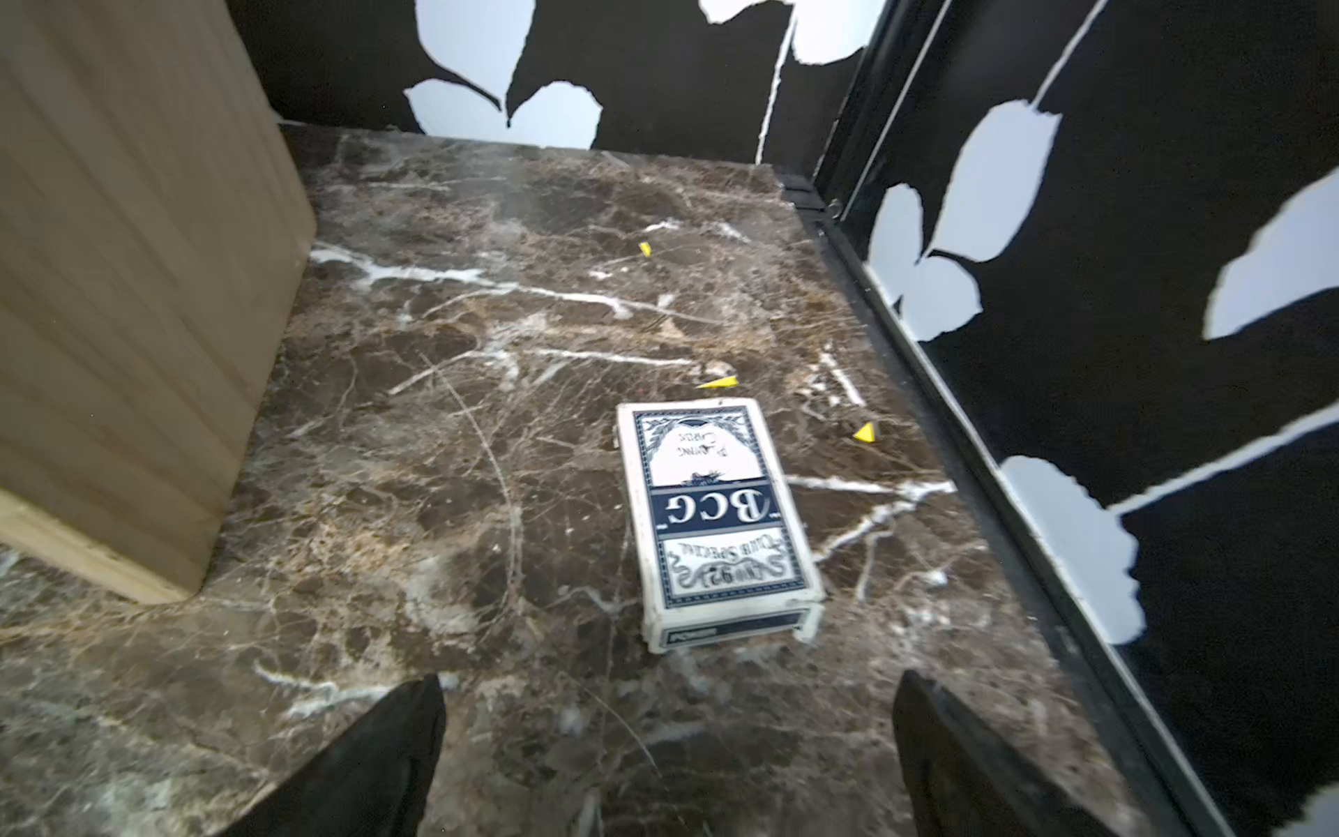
[INFO] the small card box real-world length: 9 centimeters
[INFO] the small card box width (real): 6 centimeters
[INFO] the small card box depth estimate: 17 centimeters
